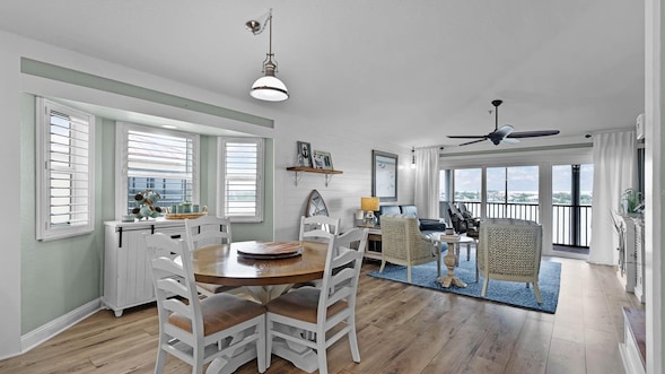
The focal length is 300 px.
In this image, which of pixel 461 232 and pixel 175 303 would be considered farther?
pixel 461 232

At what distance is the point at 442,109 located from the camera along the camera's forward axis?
170 inches

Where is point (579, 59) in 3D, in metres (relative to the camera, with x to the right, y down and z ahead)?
(2.30, -1.19, 2.79)

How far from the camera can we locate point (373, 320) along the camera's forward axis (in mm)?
2857

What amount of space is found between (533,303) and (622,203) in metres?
2.82

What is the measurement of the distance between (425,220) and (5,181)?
6.17 meters

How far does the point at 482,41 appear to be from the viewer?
2489mm

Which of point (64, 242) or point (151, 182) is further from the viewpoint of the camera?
point (151, 182)

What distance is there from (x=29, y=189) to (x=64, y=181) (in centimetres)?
30

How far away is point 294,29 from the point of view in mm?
2345

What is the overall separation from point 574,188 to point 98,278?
7.95 metres

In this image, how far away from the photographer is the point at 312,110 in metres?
4.26

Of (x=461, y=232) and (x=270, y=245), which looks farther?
(x=461, y=232)

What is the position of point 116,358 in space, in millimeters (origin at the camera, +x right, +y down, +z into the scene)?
(-1576, 1256, 2179)

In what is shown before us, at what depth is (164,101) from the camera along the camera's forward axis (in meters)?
3.18

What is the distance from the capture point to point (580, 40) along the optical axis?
2461 millimetres

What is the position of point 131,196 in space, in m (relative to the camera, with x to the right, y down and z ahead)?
(-2.24, 0.10, 3.35)

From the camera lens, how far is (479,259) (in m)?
3.70

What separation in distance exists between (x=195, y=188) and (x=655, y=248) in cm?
405

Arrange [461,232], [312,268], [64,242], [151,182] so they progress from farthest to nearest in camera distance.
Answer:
[461,232]
[151,182]
[64,242]
[312,268]

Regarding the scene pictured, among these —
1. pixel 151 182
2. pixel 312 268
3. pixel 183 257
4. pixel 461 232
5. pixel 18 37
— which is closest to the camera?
pixel 183 257

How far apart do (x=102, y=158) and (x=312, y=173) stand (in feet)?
8.78

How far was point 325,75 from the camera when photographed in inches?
125
